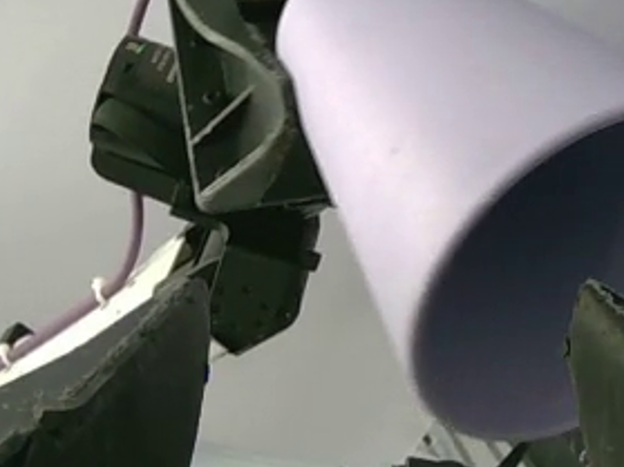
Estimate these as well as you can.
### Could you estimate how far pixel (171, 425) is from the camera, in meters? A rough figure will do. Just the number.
0.13

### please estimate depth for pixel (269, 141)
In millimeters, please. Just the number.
261

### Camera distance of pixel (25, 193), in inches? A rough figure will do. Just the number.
33

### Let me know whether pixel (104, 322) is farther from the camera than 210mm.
Yes.

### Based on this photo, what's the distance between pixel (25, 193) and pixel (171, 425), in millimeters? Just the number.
760

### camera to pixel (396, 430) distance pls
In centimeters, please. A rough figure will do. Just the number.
95

